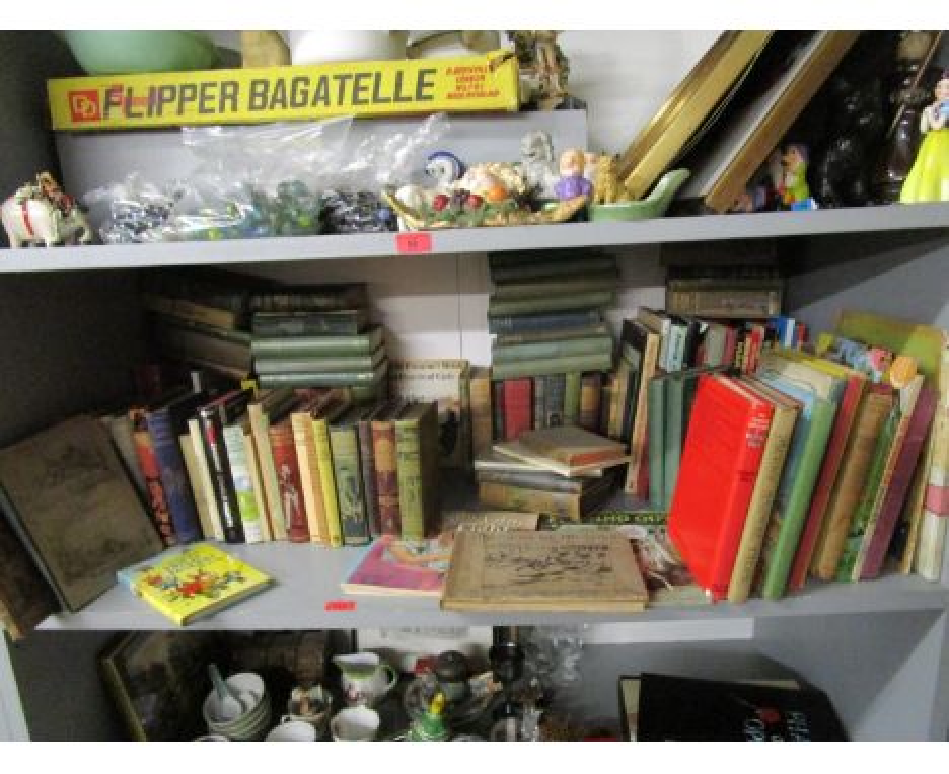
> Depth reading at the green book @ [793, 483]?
About 73.8 cm.
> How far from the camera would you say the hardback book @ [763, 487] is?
About 73.2 cm.
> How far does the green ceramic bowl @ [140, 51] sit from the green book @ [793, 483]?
About 94.0 cm.
